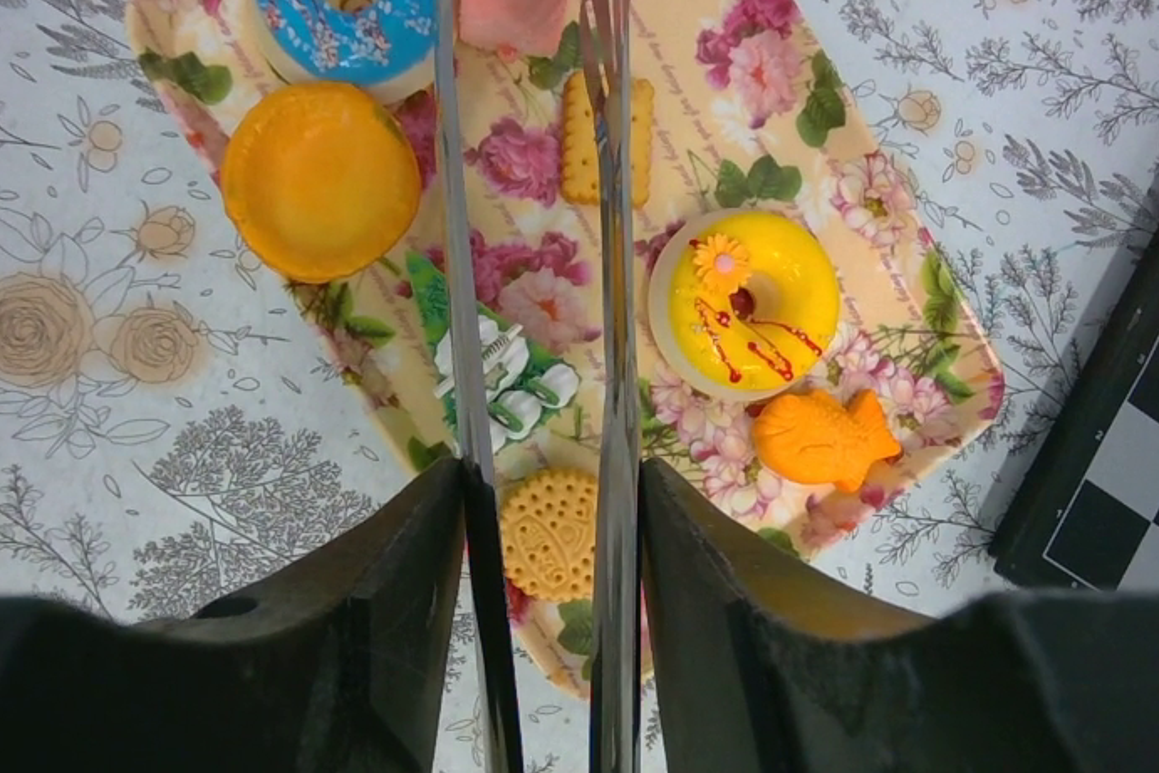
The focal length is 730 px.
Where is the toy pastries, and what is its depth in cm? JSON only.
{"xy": [339, 7], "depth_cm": 23.2}
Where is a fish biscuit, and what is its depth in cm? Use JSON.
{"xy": [826, 440], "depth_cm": 26.6}
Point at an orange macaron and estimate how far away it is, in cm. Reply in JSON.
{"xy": [319, 178], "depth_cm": 23.3}
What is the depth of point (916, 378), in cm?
29.1
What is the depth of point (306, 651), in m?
0.06
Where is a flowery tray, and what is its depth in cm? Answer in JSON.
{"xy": [844, 208], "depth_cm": 28.6}
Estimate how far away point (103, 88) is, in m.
0.25
